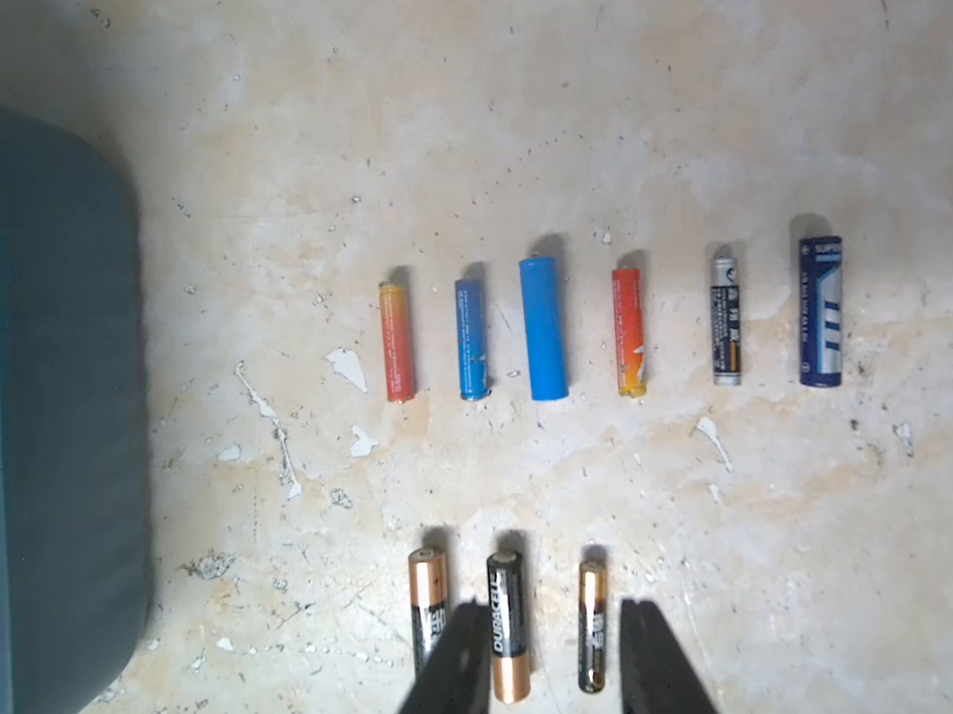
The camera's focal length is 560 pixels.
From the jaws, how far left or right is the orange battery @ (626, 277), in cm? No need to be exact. right by 3
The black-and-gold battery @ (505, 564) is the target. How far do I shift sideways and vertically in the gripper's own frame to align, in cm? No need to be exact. left by 1; down by 8
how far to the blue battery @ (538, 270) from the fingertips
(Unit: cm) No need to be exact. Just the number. 13
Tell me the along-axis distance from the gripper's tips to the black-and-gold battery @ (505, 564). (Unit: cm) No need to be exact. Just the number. 8
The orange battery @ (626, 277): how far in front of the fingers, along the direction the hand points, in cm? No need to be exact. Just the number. 12
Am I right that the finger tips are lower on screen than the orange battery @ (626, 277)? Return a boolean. True
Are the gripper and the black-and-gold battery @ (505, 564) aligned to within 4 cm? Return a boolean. False
